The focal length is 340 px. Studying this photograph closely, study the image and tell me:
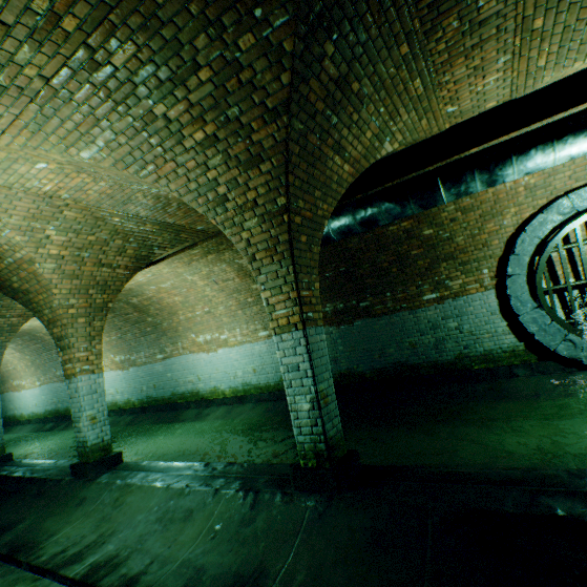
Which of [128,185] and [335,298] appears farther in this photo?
[335,298]

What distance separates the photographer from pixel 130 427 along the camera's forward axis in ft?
40.5

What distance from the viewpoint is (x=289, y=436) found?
7656 millimetres

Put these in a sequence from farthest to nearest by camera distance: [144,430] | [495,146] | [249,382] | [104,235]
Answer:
[144,430] > [249,382] > [104,235] > [495,146]

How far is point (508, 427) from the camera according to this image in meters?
5.42

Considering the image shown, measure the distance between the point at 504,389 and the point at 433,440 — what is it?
2225 millimetres

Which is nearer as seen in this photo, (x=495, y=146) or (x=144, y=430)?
(x=495, y=146)

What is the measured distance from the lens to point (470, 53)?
3677mm

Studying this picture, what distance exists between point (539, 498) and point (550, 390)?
4417mm

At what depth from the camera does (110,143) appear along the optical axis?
374 centimetres

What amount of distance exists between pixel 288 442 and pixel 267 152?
5986 mm

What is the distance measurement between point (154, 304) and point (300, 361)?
30.9ft

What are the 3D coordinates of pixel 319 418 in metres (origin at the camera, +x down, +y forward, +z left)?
(1.42, 3.74, -0.30)

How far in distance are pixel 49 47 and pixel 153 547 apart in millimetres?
4925

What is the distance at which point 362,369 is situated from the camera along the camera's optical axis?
28.5ft

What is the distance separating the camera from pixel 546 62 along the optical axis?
3.90 metres

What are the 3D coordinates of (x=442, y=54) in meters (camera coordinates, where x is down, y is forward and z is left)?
(-2.55, 3.62, -1.60)

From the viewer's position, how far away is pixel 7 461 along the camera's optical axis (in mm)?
9044

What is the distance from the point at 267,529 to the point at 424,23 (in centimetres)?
525

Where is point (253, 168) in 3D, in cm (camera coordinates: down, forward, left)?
(-130, 360, 41)

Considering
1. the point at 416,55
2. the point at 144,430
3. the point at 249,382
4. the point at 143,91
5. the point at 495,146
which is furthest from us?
the point at 144,430

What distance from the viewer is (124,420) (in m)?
13.4

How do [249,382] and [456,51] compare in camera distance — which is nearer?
[456,51]
